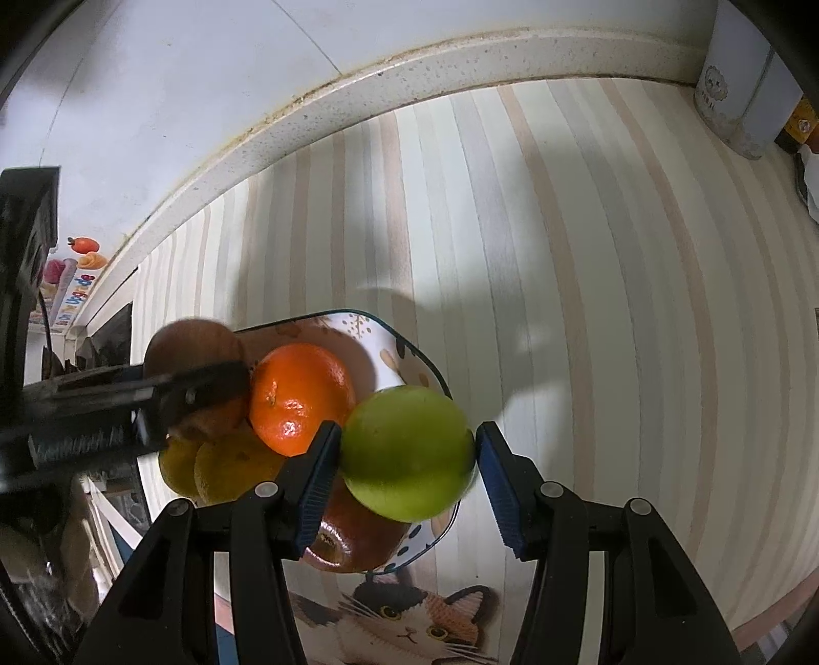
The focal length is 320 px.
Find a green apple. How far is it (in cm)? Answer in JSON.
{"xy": [407, 453], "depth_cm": 9.3}
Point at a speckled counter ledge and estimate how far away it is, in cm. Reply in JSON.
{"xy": [359, 87], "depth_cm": 17.8}
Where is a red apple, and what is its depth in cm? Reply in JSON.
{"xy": [353, 537], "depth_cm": 12.1}
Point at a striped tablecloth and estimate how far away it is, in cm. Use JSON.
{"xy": [563, 256], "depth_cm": 15.7}
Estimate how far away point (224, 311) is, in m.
0.25
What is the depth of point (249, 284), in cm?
24.2
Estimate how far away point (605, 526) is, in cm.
6.0
